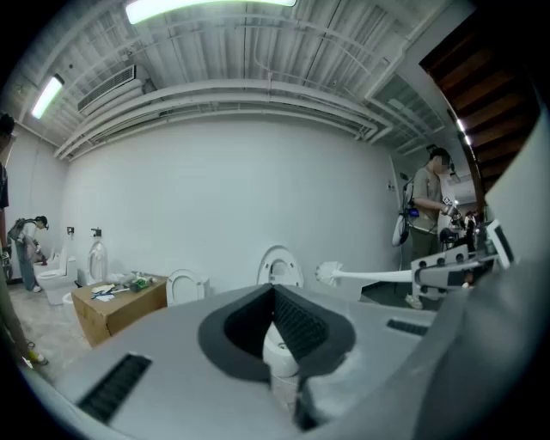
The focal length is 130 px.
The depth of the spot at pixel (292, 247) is 131 centimetres.
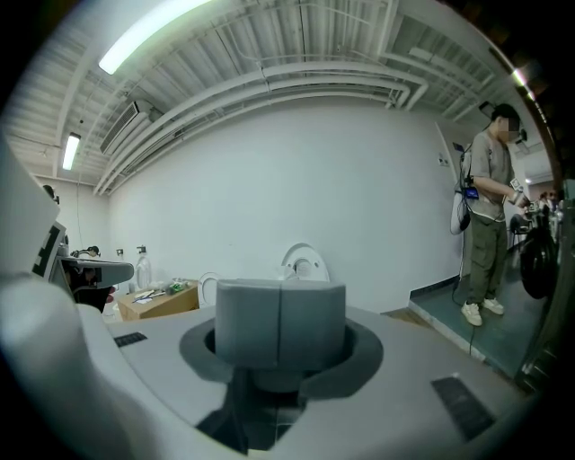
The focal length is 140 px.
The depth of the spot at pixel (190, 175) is 144 centimetres.
